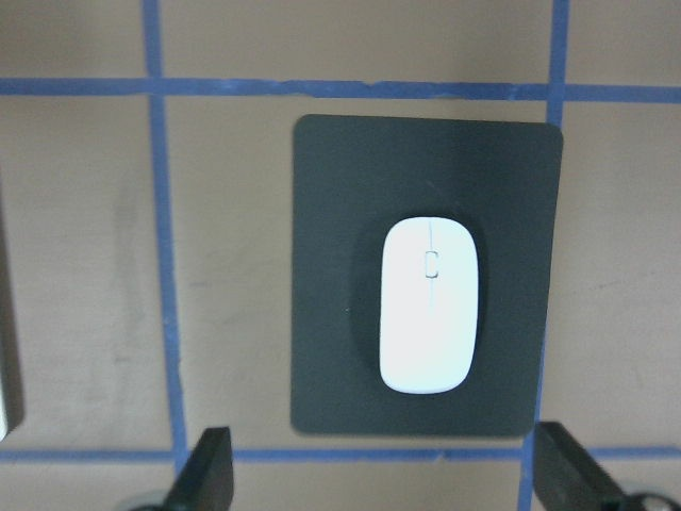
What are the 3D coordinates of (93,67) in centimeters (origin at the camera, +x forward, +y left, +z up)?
(28.4, 14.4, 10.8)

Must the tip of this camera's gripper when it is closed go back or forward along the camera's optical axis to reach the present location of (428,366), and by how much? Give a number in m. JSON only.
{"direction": "forward", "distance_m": 0.143}

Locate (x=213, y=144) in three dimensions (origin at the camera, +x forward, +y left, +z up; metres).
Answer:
(0.294, 0.077, 0.066)

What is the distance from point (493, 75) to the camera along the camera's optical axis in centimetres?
29.2

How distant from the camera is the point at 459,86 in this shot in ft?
0.960

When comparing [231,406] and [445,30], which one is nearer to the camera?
[445,30]

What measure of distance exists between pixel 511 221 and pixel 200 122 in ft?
0.649

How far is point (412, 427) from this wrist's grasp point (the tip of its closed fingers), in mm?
185

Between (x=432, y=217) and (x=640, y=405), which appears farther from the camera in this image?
(x=640, y=405)

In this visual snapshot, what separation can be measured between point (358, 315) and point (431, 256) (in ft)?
0.207

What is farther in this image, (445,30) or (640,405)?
(640,405)

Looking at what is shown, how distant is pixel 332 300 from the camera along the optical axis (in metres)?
0.314

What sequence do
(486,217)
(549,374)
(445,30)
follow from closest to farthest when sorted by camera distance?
(445,30)
(486,217)
(549,374)

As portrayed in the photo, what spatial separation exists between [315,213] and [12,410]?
0.779 feet

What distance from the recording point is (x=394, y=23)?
28.5 centimetres

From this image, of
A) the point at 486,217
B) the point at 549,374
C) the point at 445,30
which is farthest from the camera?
the point at 549,374

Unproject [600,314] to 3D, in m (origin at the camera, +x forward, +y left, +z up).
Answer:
(0.322, -0.168, -0.038)

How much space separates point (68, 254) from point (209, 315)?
93 millimetres

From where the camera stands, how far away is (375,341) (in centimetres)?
32.0

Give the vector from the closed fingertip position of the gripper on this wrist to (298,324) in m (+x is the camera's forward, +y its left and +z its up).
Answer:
(0.156, 0.040, 0.014)

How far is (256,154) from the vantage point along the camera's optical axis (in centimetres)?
29.6

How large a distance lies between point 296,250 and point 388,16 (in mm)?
147

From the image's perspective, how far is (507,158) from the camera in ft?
0.985

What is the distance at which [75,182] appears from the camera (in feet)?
0.972

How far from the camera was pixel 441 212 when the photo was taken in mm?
305

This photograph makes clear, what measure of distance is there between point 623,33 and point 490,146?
10.0cm

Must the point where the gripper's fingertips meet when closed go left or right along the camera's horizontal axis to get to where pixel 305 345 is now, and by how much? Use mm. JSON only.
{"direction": "left", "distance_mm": 35}
